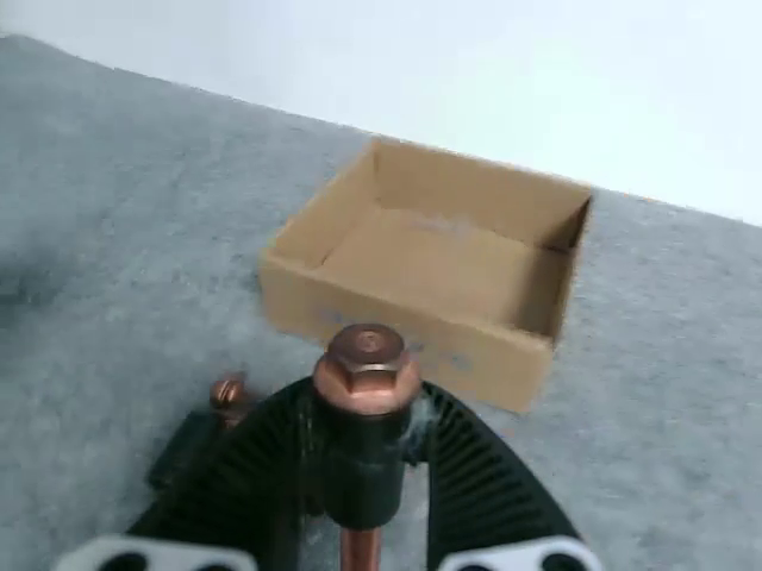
Let me know whether the copper bolt at pixel [366, 374] exceeds 0.04 m in width. Write 1 for yes and 0 for no. 0
If I drew a straight line from the box at pixel [443, 246] to the copper bolt at pixel [366, 374], how long would it be? Approx. 0.278 m.
between the copper bolt at pixel [366, 374] and the box at pixel [443, 246] which is further from camera The box.
